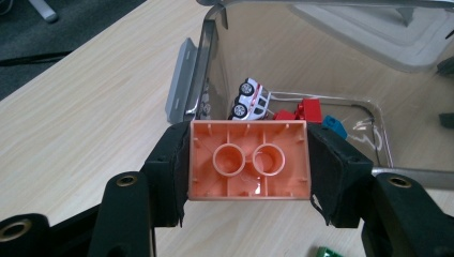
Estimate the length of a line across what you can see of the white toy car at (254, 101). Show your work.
Actual span: about 3.8 cm
Endpoints: (236, 97), (267, 104)
Apparent span = sqrt((267 - 236)^2 + (104 - 97)^2) = 32 px
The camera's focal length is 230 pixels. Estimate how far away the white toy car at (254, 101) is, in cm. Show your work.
Depth = focal length * actual span / apparent span = 230 * 3.8 / 32 = 27.3 cm
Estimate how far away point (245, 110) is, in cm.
26.1
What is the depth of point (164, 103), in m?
0.322
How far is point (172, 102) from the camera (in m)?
0.190
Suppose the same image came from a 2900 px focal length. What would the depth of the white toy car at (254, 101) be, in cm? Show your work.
Depth = focal length * actual span / apparent span = 2900 * 3.8 / 32 = 344.4 cm
